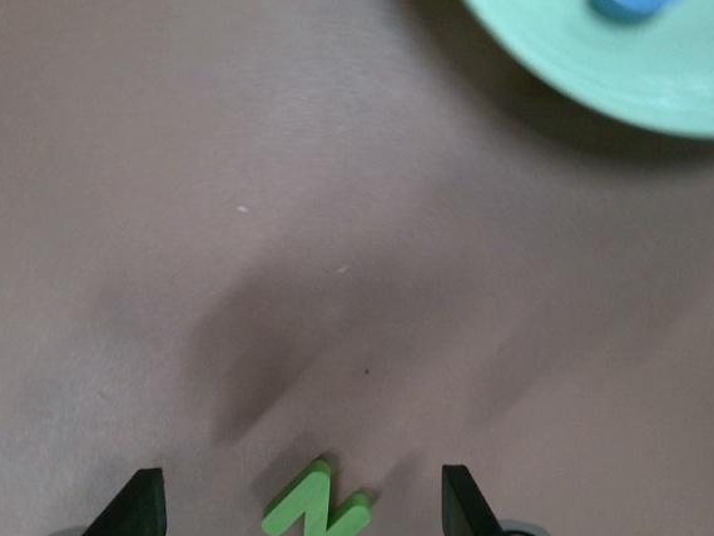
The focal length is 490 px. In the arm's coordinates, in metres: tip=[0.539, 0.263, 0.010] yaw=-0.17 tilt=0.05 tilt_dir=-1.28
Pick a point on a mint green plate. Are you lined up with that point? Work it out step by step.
Mint green plate: at (655, 73)
Spot straight below the gripper: (304, 455)
Error right in the image ≈ 0.116 m
Error up in the image ≈ 0.132 m
Image right, in the arm's axes = (cos(yaw), sin(yaw)) = (cos(-0.17), sin(-0.17)) = (0.986, -0.169)
Image up, in the arm's axes = (-sin(yaw), cos(yaw)) = (0.169, 0.986)
Move = error right · image right + error up · image up = 0.116 · (0.986, -0.169) + 0.132 · (0.169, 0.986) = (0.137, 0.111) m
New position = tip + move = (0.539, 0.263) + (0.137, 0.111) = (0.676, 0.374) m
Distance to move = √(0.137² + 0.111²) = 0.176 m
Lined up (within 0.02 m)? 0.176 ≥ 0.02, so no
